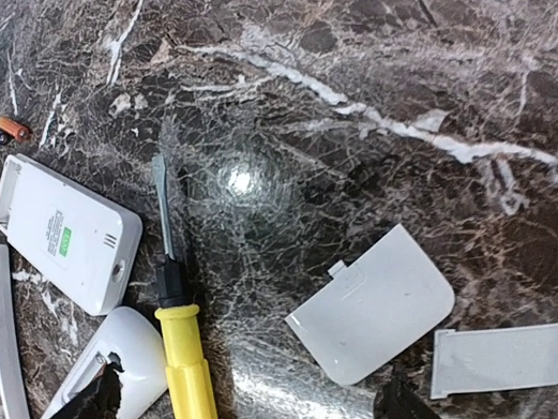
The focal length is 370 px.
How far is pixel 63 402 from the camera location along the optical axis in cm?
15.7

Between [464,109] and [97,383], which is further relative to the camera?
[464,109]

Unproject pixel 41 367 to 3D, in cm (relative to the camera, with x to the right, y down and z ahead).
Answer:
(-15.7, 10.7, 19.4)

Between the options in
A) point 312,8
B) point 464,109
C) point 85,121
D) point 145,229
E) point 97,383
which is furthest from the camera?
point 85,121

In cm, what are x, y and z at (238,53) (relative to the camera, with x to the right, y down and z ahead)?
(-1.8, -7.3, 16.0)

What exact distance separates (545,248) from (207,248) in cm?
13.7

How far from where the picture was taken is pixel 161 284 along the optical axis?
14.7 cm

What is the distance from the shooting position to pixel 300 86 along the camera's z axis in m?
0.148

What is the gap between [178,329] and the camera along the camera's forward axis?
0.463 ft

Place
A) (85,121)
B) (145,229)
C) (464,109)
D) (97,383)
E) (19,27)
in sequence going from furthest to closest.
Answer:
(19,27) → (85,121) → (145,229) → (464,109) → (97,383)

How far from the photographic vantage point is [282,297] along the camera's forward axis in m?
0.143

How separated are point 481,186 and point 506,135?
0.073 ft

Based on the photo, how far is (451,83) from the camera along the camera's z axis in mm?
127

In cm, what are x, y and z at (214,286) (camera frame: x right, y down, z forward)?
(-2.7, 3.3, 15.4)

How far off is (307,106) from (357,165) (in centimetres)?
3.2

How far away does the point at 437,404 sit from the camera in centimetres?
11.8

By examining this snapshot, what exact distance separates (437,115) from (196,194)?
0.107 meters

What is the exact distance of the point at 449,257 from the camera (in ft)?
0.403

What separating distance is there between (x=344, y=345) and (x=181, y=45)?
15.9cm

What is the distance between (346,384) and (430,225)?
6.5 cm

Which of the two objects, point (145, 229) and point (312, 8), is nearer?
point (312, 8)

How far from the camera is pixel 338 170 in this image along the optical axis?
0.140 meters

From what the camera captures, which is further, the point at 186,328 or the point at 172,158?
the point at 172,158
